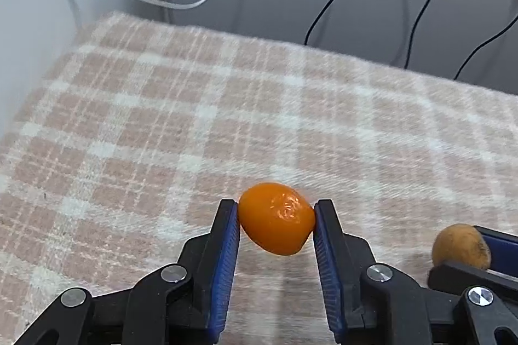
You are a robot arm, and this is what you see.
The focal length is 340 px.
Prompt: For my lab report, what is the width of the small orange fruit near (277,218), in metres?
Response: The estimated width of the small orange fruit near (277,218) is 0.028 metres.

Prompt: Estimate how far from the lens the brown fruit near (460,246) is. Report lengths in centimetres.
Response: The brown fruit near (460,246) is at a depth of 12.0 centimetres.

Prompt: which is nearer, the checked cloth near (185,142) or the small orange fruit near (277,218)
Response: Of the checked cloth near (185,142) and the small orange fruit near (277,218), nearest the camera position is the small orange fruit.

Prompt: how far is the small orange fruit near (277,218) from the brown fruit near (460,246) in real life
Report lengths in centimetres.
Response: The direct distance between the brown fruit near (460,246) and the small orange fruit near (277,218) works out to 8.0 centimetres.

